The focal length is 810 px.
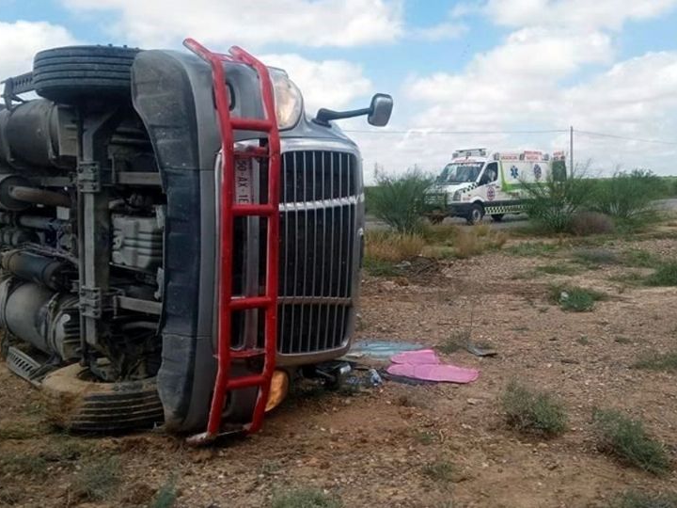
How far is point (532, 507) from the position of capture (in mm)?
3656

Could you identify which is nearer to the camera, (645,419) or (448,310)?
(645,419)

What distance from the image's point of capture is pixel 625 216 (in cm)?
2335

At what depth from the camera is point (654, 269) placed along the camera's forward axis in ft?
43.1

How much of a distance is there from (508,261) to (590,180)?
8.67m

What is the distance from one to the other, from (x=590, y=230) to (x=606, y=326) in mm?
13312

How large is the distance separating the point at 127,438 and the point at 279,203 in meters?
1.55

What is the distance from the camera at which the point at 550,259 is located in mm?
14978

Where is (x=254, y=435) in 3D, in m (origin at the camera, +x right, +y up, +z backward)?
(-0.46, -0.99, -4.46)

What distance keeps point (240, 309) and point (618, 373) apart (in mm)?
3517

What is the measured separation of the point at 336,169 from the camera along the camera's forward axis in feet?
14.3

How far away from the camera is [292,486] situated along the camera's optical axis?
12.5 feet

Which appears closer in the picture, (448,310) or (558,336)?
(558,336)

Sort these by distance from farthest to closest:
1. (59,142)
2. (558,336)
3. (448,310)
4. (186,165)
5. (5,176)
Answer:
1. (448,310)
2. (558,336)
3. (5,176)
4. (59,142)
5. (186,165)

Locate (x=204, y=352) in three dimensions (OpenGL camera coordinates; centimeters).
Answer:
(-65, -48, -402)

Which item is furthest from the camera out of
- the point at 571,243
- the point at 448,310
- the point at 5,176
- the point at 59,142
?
the point at 571,243

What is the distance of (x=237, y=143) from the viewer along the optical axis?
3.97 m

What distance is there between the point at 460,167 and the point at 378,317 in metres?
18.4

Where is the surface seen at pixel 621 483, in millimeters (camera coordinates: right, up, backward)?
(1388, -1122, -3927)

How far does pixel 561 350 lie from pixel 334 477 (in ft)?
12.0

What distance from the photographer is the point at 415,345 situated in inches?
282

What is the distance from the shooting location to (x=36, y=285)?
581cm

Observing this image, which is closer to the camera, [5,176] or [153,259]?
[153,259]
